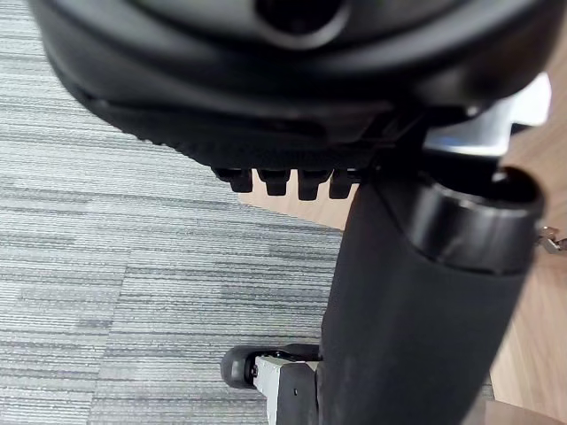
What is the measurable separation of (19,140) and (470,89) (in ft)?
2.456

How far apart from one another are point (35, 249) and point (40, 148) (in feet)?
0.693

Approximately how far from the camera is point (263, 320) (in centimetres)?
44.1

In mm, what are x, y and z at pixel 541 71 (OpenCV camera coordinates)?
(40, -25, 41)

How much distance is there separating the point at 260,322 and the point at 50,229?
1.303 ft

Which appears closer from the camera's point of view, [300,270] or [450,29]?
[450,29]

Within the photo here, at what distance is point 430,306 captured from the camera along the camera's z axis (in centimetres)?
4.7

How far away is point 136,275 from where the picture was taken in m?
0.446

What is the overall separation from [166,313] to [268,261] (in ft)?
0.608

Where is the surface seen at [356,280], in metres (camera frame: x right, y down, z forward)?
(0.014, 0.013, 0.061)

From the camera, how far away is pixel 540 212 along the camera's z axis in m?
0.042

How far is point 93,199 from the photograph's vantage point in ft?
1.591

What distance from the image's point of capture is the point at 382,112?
0.142 feet

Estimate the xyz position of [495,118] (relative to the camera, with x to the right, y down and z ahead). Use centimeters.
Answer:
(3.4, -1.8, 4.4)

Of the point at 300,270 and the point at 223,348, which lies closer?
the point at 223,348

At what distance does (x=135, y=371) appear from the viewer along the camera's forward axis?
396 mm

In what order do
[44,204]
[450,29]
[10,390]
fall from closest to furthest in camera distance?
[450,29] → [10,390] → [44,204]

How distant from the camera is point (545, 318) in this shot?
15.45 inches

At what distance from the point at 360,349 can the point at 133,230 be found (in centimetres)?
51.5

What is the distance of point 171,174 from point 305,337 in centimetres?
39.8

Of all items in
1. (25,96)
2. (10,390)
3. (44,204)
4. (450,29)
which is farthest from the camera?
(25,96)

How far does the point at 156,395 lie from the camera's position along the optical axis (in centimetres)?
38.8

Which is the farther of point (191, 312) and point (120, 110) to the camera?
point (191, 312)
